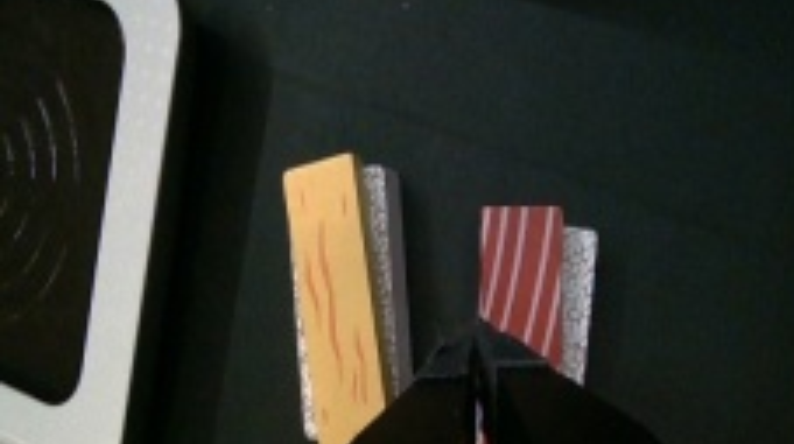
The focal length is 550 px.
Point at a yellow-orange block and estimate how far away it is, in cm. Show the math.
Pixel: (323, 208)
Edge pixels: (302, 313), (372, 304)
Size in the image = sqrt((372 - 302)^2 + (313 - 304)^2) = 71 px
Actual size ≈ 2.4 cm
Depth = focal length * actual size / size in the image = 550 * 2.4 / 71 = 18.6 cm
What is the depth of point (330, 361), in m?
0.182
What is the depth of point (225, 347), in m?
0.226
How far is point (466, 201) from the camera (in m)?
0.200
